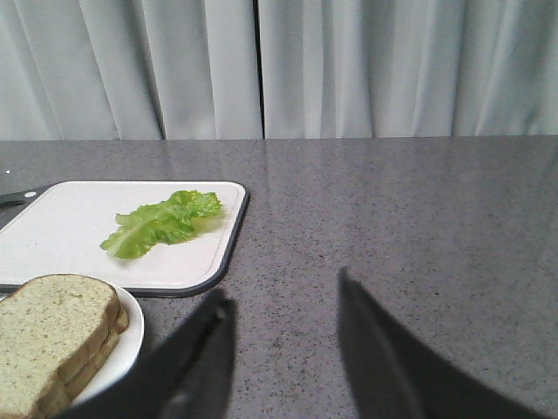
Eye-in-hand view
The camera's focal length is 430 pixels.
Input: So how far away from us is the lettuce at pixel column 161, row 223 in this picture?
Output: The camera is 20.8 in from the lettuce at pixel column 161, row 223.
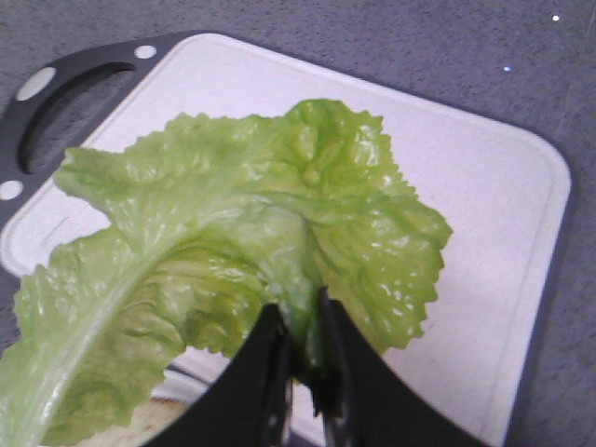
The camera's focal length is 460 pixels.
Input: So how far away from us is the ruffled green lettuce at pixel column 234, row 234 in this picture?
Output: The camera is 4.9 in from the ruffled green lettuce at pixel column 234, row 234.
